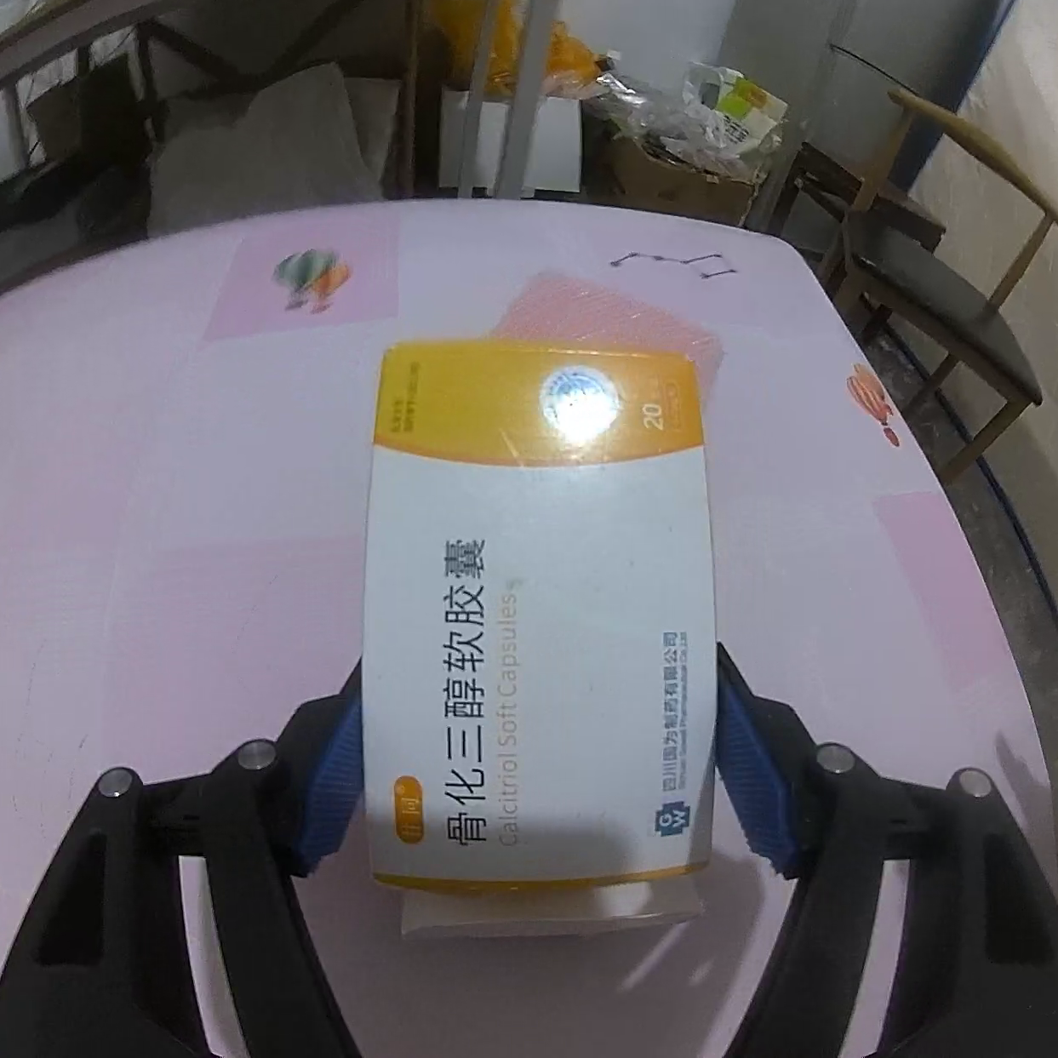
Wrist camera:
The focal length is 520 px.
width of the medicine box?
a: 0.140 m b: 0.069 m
b
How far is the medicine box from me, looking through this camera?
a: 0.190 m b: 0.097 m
b
